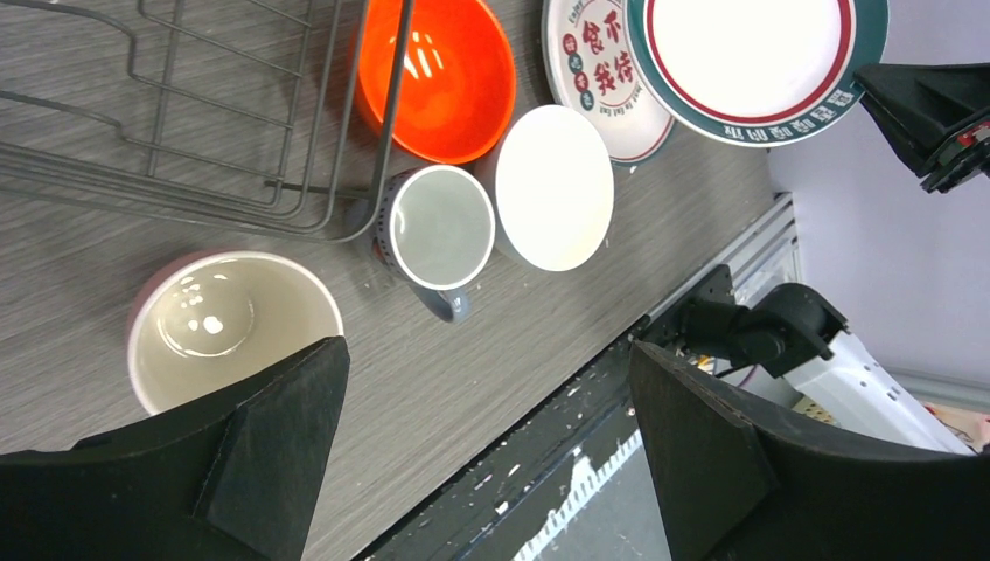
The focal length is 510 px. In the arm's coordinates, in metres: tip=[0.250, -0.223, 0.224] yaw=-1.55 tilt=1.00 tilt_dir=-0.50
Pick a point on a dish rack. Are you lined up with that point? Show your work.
Dish rack: at (159, 178)
Going straight down, the gripper lands at: (285, 296)
Gap right in the picture ≈ -0.065 m
Gap up in the picture ≈ 0.067 m
Picture right, in the arm's axes = (cos(yaw), sin(yaw)) = (cos(-1.55), sin(-1.55)) = (0.021, -1.000)
Picture up, in the arm's axes = (-sin(yaw), cos(yaw)) = (1.000, 0.021)
Move = gap right × picture right + gap up × picture up = -0.065 × (0.021, -1.000) + 0.067 × (1.000, 0.021) = (0.066, 0.066) m
Goal = tip + move = (0.250, -0.223) + (0.066, 0.066) = (0.316, -0.157) m
Length of the move = √(0.066² + 0.066²) = 0.093 m
Lined up (within 0.02 m)? 0.093 ≥ 0.02, so no
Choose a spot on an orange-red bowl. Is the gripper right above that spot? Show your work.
Orange-red bowl: at (459, 78)
Going straight down, the gripper lands at: (285, 296)
Gap right in the picture ≈ 0.106 m
Gap up in the picture ≈ 0.145 m
Picture right, in the arm's axes = (cos(yaw), sin(yaw)) = (cos(-1.55), sin(-1.55)) = (0.021, -1.000)
Picture up, in the arm's axes = (-sin(yaw), cos(yaw)) = (1.000, 0.021)
Move = gap right × picture right + gap up × picture up = 0.106 × (0.021, -1.000) + 0.145 × (1.000, 0.021) = (0.147, -0.103) m
Goal = tip + move = (0.250, -0.223) + (0.147, -0.103) = (0.397, -0.326) m
Length of the move = √(0.147² + (-0.103)²) = 0.179 m
Lined up (within 0.02 m)? 0.179 ≥ 0.02, so no
